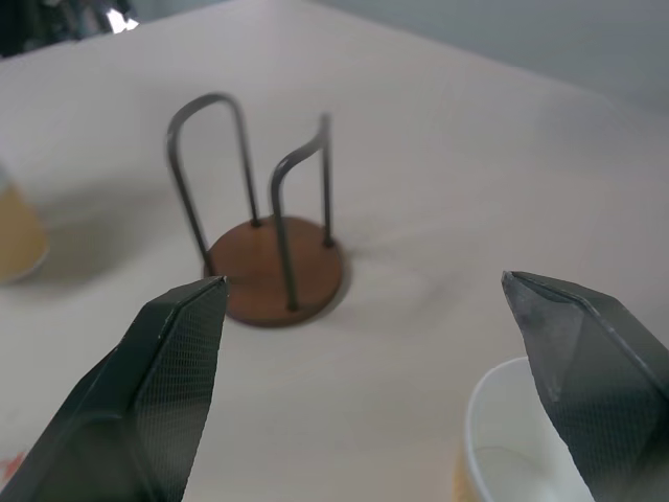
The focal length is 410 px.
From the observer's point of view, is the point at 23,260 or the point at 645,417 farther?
the point at 23,260

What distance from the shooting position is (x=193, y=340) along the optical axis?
0.078 meters

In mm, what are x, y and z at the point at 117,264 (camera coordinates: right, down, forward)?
(-167, 11, 325)

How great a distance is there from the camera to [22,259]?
1.003ft

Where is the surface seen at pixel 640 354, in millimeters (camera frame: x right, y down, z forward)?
(48, 16, 62)

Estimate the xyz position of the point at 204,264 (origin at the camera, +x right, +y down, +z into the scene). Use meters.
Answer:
(-0.093, 0.010, 0.308)

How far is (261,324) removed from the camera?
0.285m

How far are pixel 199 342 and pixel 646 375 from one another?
2.97 inches

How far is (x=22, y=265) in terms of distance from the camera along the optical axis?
0.308 metres

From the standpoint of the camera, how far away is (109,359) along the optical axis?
64mm

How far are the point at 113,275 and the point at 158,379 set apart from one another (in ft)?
0.950

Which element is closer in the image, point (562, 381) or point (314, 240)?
point (562, 381)

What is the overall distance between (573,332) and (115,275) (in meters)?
0.320

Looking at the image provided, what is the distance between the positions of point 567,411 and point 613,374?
0.048 ft

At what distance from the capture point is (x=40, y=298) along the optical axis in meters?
0.304

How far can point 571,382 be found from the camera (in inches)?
2.97

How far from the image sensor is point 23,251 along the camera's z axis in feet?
0.991

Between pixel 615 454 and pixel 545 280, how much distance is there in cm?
3.5

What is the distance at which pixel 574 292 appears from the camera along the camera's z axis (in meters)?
0.077

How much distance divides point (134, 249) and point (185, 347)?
294 millimetres
